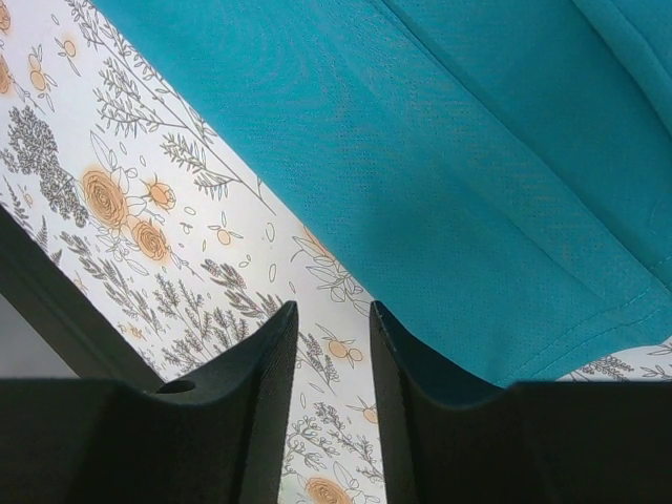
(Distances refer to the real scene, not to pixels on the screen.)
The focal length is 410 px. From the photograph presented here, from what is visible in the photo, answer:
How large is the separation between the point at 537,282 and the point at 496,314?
23 millimetres

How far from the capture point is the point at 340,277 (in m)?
0.21

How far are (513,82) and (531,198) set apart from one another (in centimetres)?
4.0

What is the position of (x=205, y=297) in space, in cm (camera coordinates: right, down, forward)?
(-8.4, 2.6, 26.3)

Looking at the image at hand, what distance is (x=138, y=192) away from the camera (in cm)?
24.9

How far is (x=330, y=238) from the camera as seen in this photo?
0.19m

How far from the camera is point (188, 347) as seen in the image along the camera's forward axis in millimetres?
297

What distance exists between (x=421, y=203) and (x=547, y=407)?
0.14 meters

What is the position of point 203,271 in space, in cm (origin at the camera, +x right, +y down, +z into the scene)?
(-8.2, 0.9, 25.3)

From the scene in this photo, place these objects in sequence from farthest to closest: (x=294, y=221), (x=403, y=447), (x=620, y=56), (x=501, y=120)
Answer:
1. (x=294, y=221)
2. (x=501, y=120)
3. (x=620, y=56)
4. (x=403, y=447)

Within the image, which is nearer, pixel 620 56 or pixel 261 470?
pixel 261 470

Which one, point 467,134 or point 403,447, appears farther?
point 467,134

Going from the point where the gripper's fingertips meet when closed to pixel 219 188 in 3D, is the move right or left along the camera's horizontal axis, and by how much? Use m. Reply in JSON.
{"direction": "left", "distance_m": 0.060}

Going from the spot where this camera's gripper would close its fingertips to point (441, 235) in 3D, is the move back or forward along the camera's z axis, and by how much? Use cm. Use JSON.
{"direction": "forward", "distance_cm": 1.9}

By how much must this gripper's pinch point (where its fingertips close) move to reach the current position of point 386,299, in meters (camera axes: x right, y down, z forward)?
(0.025, 0.001, 0.044)

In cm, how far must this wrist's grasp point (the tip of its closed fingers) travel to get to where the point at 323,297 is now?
6.9

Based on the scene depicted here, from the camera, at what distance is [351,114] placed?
0.535 ft

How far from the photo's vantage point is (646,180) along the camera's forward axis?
0.13 m

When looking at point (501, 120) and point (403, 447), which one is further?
point (501, 120)

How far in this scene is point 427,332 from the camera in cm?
19.0

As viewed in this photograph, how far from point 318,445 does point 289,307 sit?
6.99 inches

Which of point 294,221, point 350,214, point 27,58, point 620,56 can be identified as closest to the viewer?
point 620,56

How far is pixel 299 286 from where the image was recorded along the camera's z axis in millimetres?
223

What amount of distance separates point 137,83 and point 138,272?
129 mm

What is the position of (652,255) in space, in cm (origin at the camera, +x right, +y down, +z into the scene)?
(10.7, 0.0, 13.8)

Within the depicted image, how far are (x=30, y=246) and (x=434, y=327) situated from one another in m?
0.34

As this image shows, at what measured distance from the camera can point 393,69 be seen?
0.481 ft
